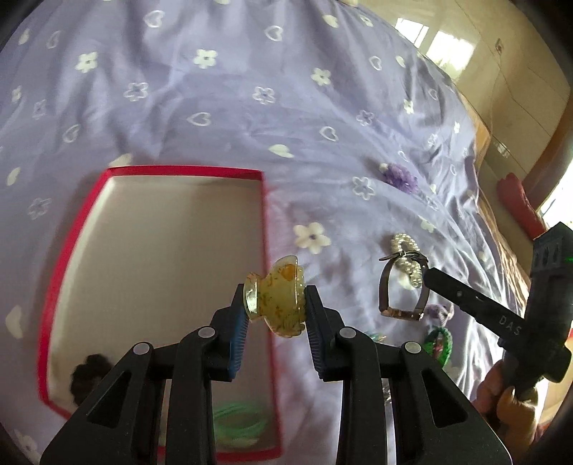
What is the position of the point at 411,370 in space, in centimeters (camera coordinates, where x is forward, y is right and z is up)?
(5.3, 4.5, -4.5)

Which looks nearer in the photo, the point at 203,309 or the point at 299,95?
the point at 203,309

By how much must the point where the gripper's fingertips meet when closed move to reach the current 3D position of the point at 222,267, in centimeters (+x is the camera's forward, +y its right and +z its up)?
(7.5, -5.1, 0.4)

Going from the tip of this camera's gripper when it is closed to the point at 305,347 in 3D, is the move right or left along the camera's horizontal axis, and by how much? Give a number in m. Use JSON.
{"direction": "right", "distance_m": 0.026}

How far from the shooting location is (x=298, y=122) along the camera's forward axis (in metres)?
0.383

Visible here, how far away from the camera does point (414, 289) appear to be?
0.255 m

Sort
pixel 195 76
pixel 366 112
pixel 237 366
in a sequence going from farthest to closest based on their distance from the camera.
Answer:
pixel 366 112
pixel 195 76
pixel 237 366

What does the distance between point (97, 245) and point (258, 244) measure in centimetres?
18.3

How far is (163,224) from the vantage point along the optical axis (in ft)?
0.718

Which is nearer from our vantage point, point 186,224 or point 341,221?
point 186,224

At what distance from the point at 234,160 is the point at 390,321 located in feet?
0.937

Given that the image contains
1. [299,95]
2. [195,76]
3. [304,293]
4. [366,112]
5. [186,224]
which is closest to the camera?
[304,293]

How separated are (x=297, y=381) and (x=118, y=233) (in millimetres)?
234

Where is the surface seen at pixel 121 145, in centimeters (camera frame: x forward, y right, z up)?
(25.8, -23.9, 13.9)

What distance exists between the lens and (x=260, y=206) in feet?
0.824

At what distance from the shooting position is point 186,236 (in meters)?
0.217

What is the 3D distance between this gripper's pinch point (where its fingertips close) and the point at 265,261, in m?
0.072

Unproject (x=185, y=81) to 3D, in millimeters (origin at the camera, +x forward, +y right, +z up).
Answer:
(304, -165, 280)

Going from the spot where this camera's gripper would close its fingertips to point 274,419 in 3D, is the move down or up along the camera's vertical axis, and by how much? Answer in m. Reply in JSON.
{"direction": "down", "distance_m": 0.103}

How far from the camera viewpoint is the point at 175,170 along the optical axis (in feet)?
0.798

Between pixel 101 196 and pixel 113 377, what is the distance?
0.821 feet

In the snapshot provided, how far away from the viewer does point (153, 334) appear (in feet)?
0.508

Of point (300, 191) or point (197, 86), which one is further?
point (197, 86)

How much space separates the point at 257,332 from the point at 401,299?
186 mm

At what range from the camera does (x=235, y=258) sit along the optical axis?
0.702 ft

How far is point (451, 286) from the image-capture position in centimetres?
14.0

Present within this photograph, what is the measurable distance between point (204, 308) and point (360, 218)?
230mm
